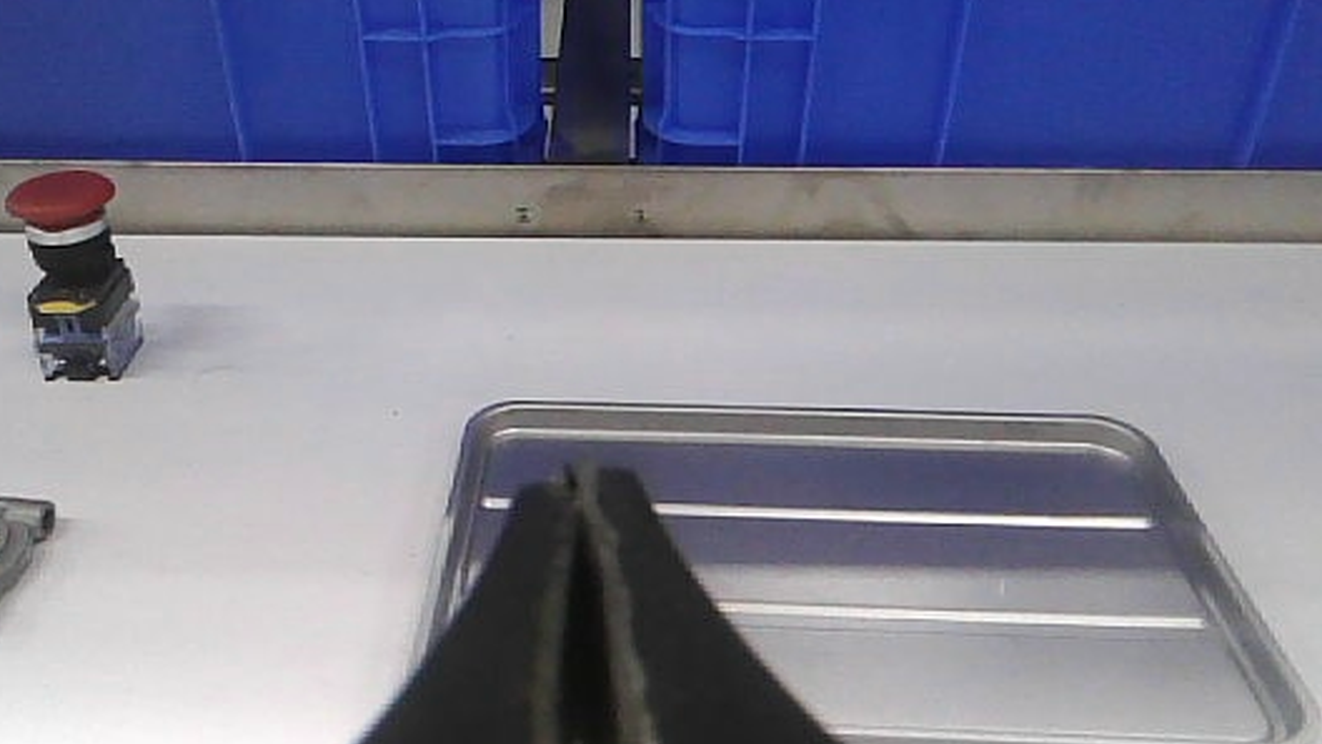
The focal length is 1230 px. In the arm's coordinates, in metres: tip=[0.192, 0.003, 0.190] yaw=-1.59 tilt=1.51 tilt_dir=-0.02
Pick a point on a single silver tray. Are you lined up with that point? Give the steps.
Single silver tray: at (1190, 599)
Spot straight below the gripper: below the image
Error right in the image: about 0.173 m
Error up in the image: about 0.197 m
Image right, in the arm's axes = (cos(yaw), sin(yaw)) = (cos(-1.59), sin(-1.59)) = (-0.019, -1.000)
Image up, in the arm's axes = (-sin(yaw), cos(yaw)) = (1.000, -0.019)
Move = error right * image right + error up * image up = 0.173 * (-0.019, -1.000) + 0.197 * (1.000, -0.019) = (0.194, -0.177) m
Goal = tip + move = (0.192, 0.003) + (0.194, -0.177) = (0.386, -0.174) m
Length of the move = sqrt(0.194^2 + (-0.177)^2) = 0.263 m
Lined up (within 0.02 m)? 0.263 >= 0.02, so no
